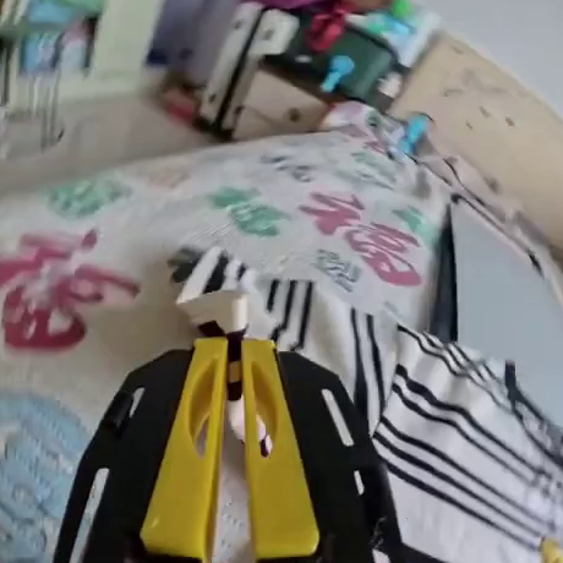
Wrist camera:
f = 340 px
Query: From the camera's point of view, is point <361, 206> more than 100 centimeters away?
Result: No.
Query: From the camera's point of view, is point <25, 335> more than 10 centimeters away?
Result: Yes.
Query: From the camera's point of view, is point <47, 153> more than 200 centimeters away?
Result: No.
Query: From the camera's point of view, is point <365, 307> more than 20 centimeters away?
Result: Yes.
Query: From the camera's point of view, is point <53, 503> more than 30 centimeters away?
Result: No.
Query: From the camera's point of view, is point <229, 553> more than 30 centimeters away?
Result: No.
